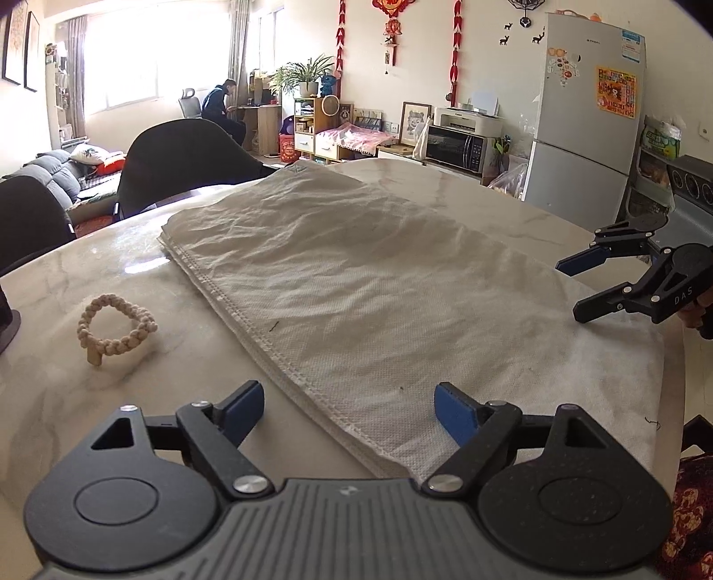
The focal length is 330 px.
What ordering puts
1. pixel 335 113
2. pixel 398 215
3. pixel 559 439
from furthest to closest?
pixel 335 113, pixel 398 215, pixel 559 439

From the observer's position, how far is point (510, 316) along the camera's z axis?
21.2 cm

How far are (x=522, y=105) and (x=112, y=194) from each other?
2396 millimetres

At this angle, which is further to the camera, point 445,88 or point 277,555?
point 445,88

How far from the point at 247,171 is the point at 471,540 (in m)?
1.152

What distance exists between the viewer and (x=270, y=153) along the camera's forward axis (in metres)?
3.982

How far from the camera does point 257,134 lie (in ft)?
12.893

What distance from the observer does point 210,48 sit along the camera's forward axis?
11.098 ft

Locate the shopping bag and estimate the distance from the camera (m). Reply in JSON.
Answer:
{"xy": [379, 290], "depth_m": 0.226}

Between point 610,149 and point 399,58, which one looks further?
point 399,58

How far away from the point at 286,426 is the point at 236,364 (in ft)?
0.169

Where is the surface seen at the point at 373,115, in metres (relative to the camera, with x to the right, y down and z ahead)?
(0.241, -1.825, 2.772)

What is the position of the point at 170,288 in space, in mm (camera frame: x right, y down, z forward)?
(-142, -15, 237)

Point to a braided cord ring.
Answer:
[114, 328]

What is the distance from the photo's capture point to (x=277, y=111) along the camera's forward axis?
3702 mm

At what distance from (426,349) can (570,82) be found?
173.1cm

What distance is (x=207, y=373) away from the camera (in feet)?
0.561

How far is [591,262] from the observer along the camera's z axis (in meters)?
0.247

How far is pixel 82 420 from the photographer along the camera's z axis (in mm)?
132

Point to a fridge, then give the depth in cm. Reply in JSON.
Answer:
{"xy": [588, 112], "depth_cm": 104.7}
